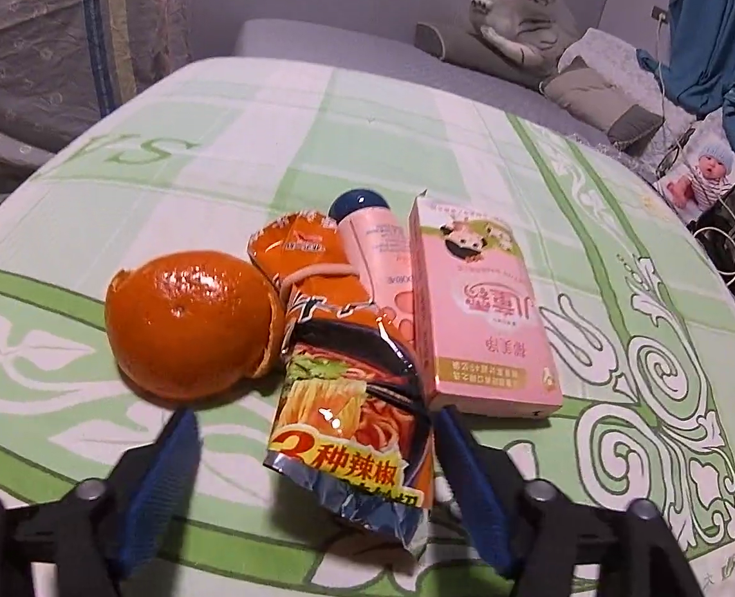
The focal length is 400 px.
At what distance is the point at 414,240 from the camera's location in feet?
0.58

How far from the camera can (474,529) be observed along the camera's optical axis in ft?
0.26

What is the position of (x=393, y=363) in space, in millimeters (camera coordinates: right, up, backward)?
(8, -19, -115)

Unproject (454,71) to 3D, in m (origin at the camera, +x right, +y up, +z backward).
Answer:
(0.354, 0.856, -1.300)

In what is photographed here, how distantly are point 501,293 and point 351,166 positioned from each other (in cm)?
15.0

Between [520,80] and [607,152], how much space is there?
0.64m

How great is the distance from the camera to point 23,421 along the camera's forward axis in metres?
0.10

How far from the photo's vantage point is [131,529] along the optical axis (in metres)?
0.06

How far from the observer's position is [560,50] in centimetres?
152.6

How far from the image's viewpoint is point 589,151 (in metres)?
0.46

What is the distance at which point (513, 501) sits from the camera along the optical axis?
2.88 inches

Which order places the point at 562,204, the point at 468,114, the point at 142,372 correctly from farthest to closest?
the point at 468,114 > the point at 562,204 > the point at 142,372

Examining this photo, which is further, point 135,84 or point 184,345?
point 135,84

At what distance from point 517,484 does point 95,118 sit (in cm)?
139.2

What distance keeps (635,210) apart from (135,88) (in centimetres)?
129.4

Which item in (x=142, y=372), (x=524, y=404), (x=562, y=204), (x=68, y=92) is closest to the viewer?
(x=142, y=372)

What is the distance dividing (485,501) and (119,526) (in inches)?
3.04

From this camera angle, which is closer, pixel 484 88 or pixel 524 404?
pixel 524 404

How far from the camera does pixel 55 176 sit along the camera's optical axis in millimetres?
195

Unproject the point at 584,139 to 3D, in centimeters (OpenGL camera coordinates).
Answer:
(75.8, 53.9, -113.3)

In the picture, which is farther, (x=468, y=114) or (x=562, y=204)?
(x=468, y=114)

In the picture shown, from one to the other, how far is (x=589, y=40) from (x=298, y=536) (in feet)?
7.53

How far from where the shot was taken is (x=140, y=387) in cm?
12.5
